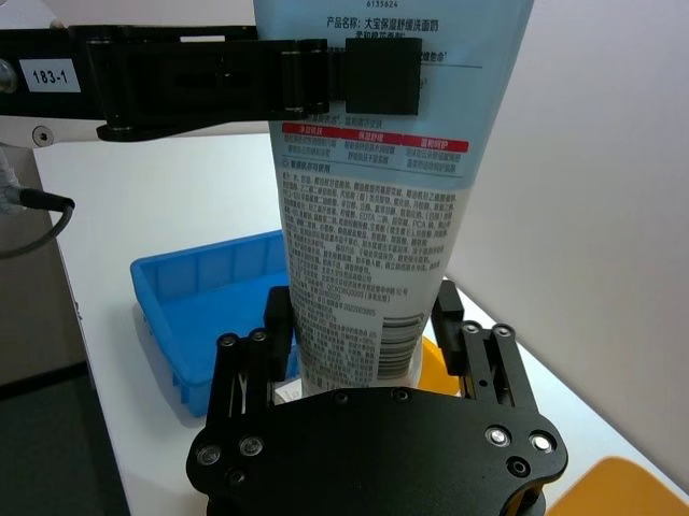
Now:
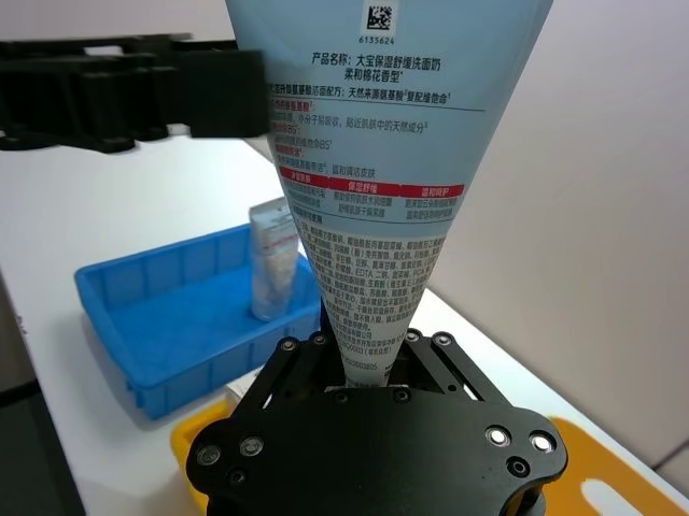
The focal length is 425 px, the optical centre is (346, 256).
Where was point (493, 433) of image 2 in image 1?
on the gripper
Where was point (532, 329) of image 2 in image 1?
[592, 356]
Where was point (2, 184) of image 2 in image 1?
[69, 174]
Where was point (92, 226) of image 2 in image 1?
[148, 219]
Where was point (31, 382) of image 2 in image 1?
[78, 364]
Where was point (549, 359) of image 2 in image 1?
[610, 390]
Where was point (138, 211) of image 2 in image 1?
[192, 207]
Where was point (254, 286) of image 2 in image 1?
hidden
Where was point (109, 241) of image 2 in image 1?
[163, 235]
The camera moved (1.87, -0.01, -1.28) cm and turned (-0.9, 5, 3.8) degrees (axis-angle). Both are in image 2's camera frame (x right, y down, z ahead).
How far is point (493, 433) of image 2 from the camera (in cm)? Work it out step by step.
Match in image 1: it moves with the camera, so can't triangulate
Depth by eye ~ 11.3 cm
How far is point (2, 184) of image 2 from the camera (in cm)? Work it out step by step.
Match in image 1: (69, 174)
Lens distortion: small
Without the rotation = (69, 174) rotated by (0.9, -5, -3.8) degrees = (6, 183)
Disparity in x = 6 - 2 = 4 px, too small to triangulate
Depth by eye ~ 65.8 cm
